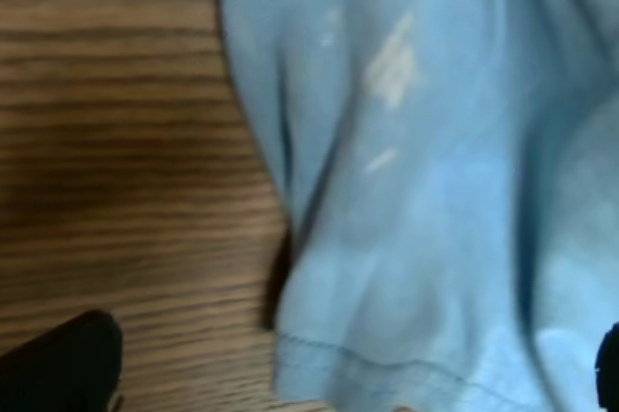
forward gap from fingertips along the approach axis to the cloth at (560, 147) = 5.4 cm
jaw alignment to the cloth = 5.4 cm to the right and 1.5 cm up
